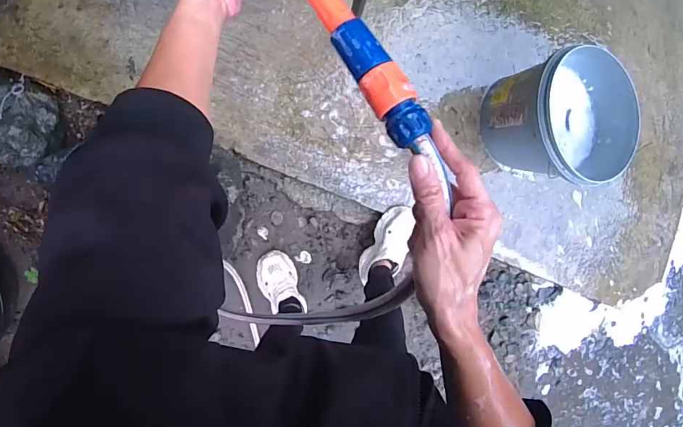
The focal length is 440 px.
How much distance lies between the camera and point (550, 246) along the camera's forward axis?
1.305 meters

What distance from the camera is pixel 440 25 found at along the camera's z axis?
1165 millimetres

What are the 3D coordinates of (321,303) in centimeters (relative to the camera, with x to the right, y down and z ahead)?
(-5.2, 26.4, 127.9)

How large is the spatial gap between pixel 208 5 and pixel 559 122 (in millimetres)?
1012

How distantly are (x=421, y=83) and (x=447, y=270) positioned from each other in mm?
991

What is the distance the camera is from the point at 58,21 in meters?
0.995

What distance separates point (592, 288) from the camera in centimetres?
136.7

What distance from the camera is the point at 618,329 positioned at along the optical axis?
1450 mm

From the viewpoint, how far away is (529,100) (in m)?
0.926

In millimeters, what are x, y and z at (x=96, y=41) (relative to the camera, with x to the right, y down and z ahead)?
(-674, -479, 1026)

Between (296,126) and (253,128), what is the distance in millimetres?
111

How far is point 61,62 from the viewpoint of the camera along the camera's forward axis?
1021 mm

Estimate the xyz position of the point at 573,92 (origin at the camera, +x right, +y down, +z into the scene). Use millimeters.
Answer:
(636, -297, 1034)

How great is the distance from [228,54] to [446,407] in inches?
40.28

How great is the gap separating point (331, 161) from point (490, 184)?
478 mm

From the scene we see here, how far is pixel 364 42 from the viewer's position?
0.301 metres

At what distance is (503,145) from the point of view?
114.6cm

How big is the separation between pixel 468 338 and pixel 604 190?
1.312m
